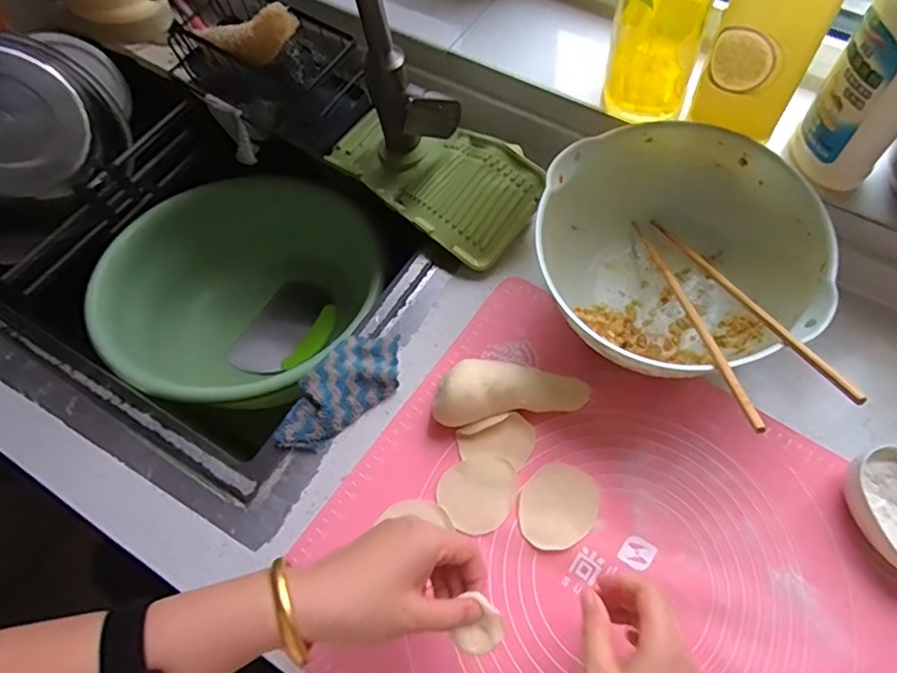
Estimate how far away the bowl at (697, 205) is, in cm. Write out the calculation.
Endpoints: (535, 248), (838, 248)
True size: about 28.8 cm
Size in the image = 838 - 535 = 303 px
Focal length: about 560 px
Distance = focal length * true size / size in the image = 560 * 28.8 / 303 = 53.2 cm
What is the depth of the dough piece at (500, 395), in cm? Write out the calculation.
Endpoints: (432, 409), (589, 387)
True size: about 14.7 cm
Size in the image = sqrt((589 - 432)^2 + (409 - 387)^2) = 159 px
Distance = focal length * true size / size in the image = 560 * 14.7 / 159 = 51.8 cm
